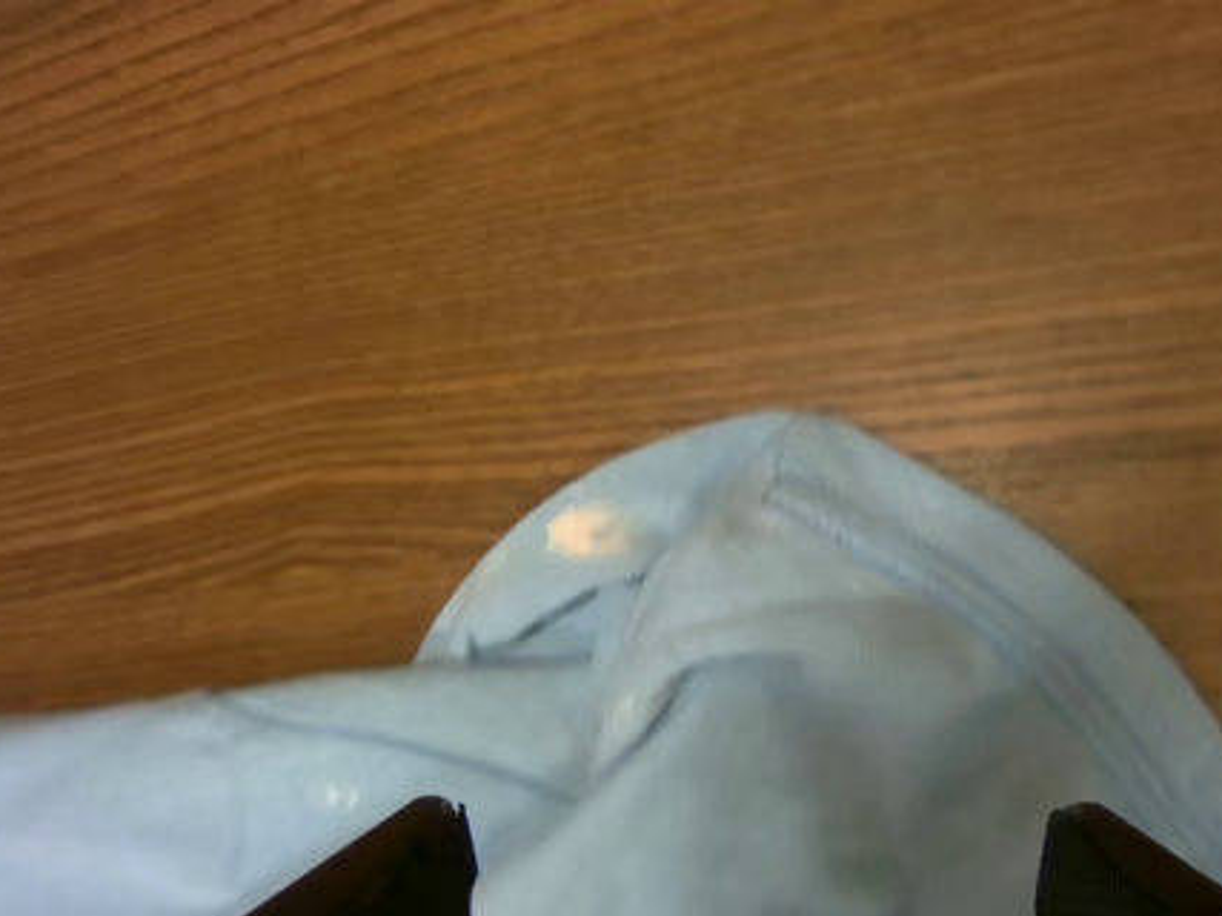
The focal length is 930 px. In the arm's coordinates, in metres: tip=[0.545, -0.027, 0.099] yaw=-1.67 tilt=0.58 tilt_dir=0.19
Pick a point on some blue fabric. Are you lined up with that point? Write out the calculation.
Blue fabric: at (765, 697)
Going straight down, the gripper lands at: (837, 747)
Error right in the picture ≈ -0.014 m
Error up in the picture ≈ 0.010 m
Picture right, in the arm's axes = (cos(yaw), sin(yaw)) = (cos(-1.67), sin(-1.67)) = (-0.099, -0.995)
Picture up, in the arm's axes = (-sin(yaw), cos(yaw)) = (0.995, -0.099)
Move = error right × picture right + error up × picture up = -0.014 × (-0.099, -0.995) + 0.010 × (0.995, -0.099) = (0.011, 0.013) m
New position = tip + move = (0.545, -0.027) + (0.011, 0.013) = (0.556, -0.014) m
Length of the move = √(0.011² + 0.013²) = 0.017 m
Lined up (within 0.02 m)? 0.017 < 0.02, so yes
